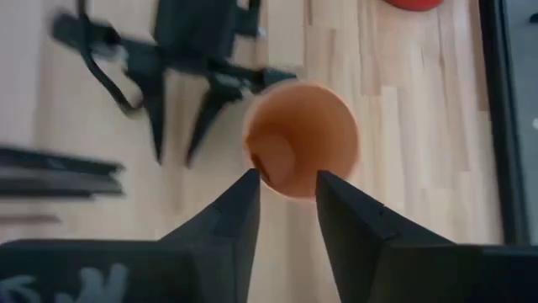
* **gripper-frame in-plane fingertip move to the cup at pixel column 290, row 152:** right: 1.5cm, down: 4.9cm
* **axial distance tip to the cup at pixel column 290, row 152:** 18.2cm
